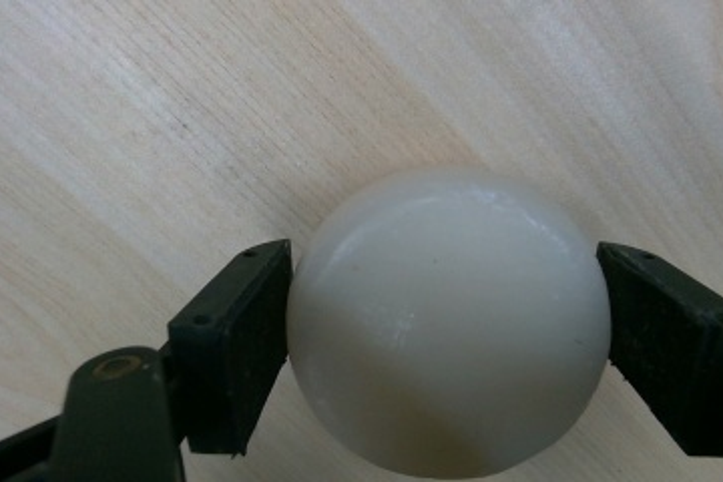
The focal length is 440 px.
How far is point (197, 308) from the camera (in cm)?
6.7
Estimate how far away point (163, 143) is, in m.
0.111
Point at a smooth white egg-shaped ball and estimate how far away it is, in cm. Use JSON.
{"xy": [448, 306], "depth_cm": 7.2}
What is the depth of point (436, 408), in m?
0.076
